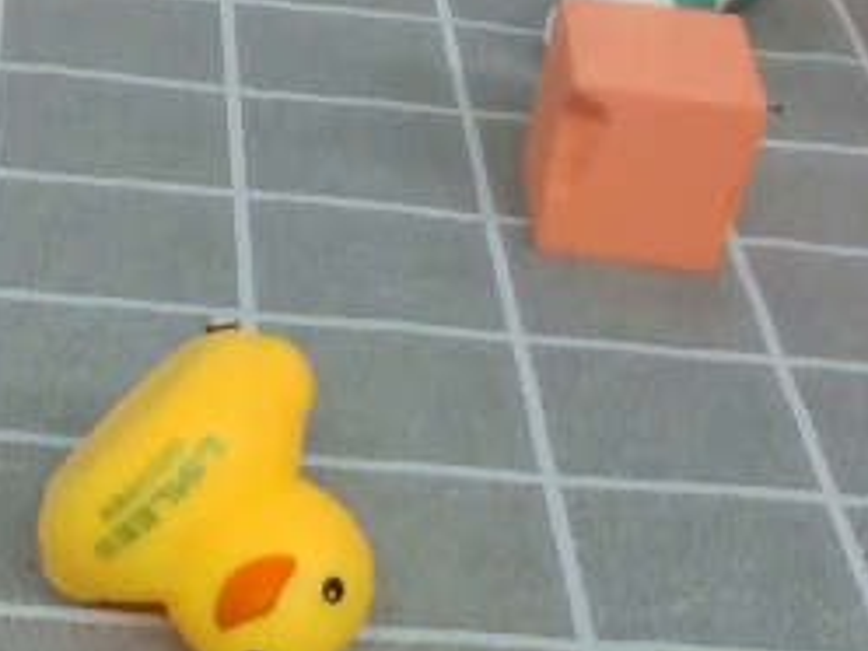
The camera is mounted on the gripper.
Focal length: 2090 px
**Question:** Width of the yellow duck at column 183, row 505 greater than 2.5in? Yes or no?
**Answer:** No.

